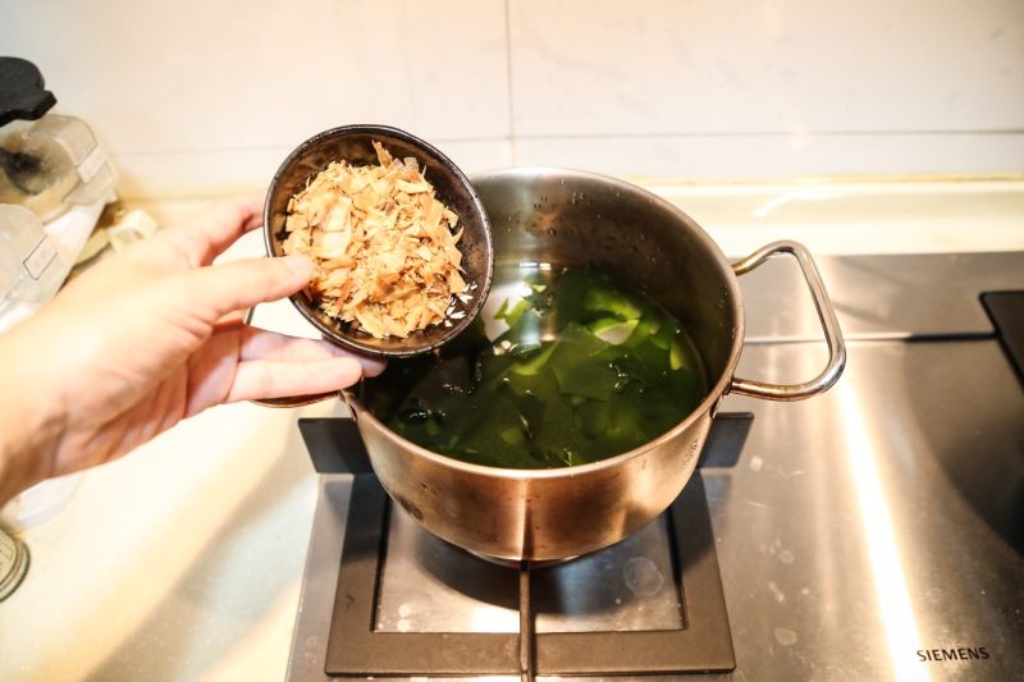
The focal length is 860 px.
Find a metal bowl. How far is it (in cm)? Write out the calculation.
Location: (446, 192)
Edge pixels: (310, 138), (466, 325)
Size in pixels = √((466 − 310)² + (325 − 138)²) = 244 px
Actual size ≈ 12.5 cm
Depth = focal length × actual size / size in pixels = 860 × 12.5 / 244 = 44.1 cm
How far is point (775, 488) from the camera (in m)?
0.507
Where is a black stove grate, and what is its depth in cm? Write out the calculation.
Location: (506, 646)
Edge pixels: (337, 612), (725, 616)
Size in pixels = √((725 − 337)² + (616 − 612)²) = 388 px
Actual size ≈ 19.9 cm
Depth = focal length × actual size / size in pixels = 860 × 19.9 / 388 = 44.1 cm
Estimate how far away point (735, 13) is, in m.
0.552
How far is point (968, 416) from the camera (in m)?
0.537
